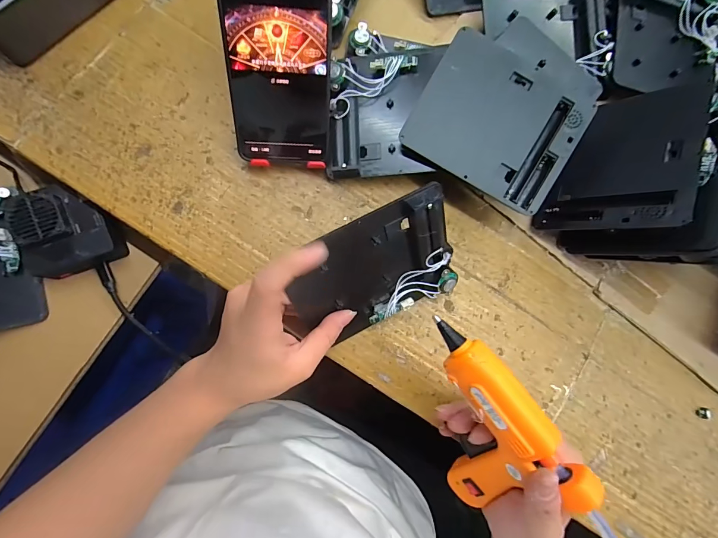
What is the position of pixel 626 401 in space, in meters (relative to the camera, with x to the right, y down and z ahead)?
(0.254, 0.126, 0.336)

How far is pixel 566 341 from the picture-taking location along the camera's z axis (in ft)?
1.11

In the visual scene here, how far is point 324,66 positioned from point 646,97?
0.941 feet

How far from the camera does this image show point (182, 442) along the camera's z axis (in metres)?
0.27

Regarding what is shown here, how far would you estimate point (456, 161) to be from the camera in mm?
301

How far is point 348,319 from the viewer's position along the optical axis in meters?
0.28

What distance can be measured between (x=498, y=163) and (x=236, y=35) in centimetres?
22.5

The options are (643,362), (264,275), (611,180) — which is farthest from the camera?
(643,362)

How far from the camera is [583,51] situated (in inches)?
14.36

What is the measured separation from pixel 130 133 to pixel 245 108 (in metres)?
0.33

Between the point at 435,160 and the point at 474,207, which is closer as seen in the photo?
the point at 435,160

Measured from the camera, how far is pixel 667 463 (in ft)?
1.09

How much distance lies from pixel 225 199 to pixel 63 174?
0.14 metres

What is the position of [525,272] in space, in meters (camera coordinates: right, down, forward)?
(0.161, 0.004, 0.342)

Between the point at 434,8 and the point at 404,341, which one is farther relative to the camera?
the point at 434,8

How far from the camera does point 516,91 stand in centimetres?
29.9

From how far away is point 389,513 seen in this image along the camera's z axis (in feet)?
1.09

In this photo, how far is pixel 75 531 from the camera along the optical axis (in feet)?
0.80

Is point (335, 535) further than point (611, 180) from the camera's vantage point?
No

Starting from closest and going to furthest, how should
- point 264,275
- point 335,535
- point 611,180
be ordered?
point 264,275, point 335,535, point 611,180

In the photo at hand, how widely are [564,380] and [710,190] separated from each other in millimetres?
192

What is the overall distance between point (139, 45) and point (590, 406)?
53.9 centimetres

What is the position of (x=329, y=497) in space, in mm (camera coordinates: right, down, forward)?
(-27, 207, 320)
